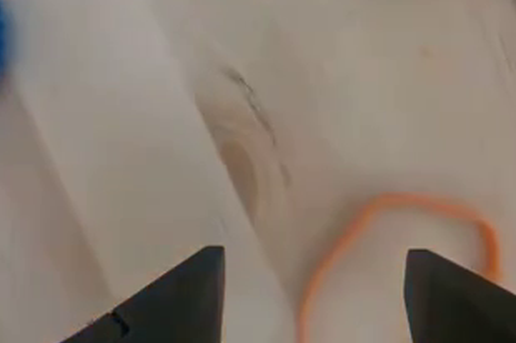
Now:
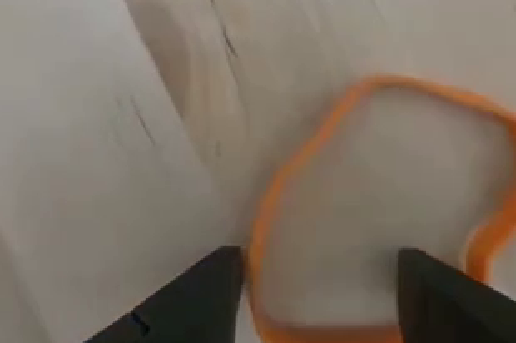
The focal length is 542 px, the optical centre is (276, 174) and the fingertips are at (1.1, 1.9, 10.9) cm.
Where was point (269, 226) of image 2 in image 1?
[315, 302]
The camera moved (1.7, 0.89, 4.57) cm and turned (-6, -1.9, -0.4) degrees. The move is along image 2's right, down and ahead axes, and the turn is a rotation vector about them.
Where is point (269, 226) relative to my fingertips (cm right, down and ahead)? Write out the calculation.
In image 1: (315, 302)
Lens distortion: small
Without the rotation = (315, 302) rotated by (6, 1.9, 0.4) degrees = (332, 244)
Shift in x = 332 - 269 = 63 px
Pixels from centre = 332 - 276 = 56 px
Depth = (focal length × move right - pixels from centre × move ahead) / shift = (542 × 1.7 - 56 × 4.57) / 63 = (921.4 - 255.92) / 63 = 665.48 / 63 = 10.6 cm
Right of the camera = (x - centre x) × depth / focal length = (269 - 276) × 10.6 / 542 = -0.1 cm
Down from the camera = (y - centre y) × depth / focal length = (226 - 174) × 10.6 / 542 = 1.0 cm
From the fingertips = (right, down, depth) - fingertips = (-0.1, 1.0, 10.6) - (1.1, 1.9, 10.9) = (-1.2, -0.9, -0.3) cm
Would the fingertips close on that exact spot? yes
